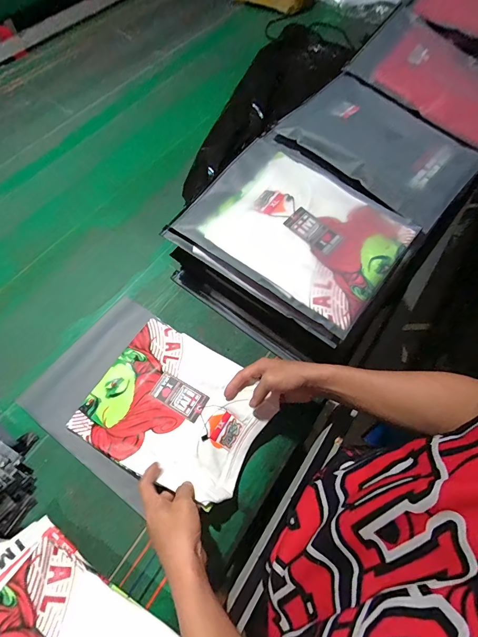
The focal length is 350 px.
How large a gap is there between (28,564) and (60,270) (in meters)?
0.492

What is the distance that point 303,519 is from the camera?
436mm

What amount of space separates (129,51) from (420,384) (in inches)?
45.72

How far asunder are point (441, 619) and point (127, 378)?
0.495 metres

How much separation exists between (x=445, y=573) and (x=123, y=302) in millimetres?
601

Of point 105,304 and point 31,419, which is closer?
point 31,419

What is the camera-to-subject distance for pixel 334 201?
57.3cm

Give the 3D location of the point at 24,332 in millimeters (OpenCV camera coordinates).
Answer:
(-395, 27, 636)

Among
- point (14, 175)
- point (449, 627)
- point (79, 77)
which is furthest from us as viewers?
point (79, 77)

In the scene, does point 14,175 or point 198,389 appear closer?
point 198,389

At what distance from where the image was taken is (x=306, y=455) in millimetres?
583

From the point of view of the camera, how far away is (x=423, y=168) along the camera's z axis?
23.89 inches

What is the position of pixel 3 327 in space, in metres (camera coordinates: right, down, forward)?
(-0.431, 0.016, 0.631)

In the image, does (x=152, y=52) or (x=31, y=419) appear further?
(x=152, y=52)

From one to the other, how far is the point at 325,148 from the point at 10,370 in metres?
0.675

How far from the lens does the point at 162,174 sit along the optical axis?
2.651ft

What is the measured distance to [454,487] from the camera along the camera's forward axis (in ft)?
0.851

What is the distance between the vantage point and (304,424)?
0.579 meters

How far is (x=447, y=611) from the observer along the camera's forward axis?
215 mm

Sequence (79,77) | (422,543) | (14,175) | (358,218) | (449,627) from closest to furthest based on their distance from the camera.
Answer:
1. (449,627)
2. (422,543)
3. (358,218)
4. (14,175)
5. (79,77)

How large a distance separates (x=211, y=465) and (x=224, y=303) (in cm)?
28.2

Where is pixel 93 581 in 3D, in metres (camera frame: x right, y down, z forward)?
(-0.182, 0.330, 0.433)

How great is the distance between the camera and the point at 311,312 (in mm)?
512
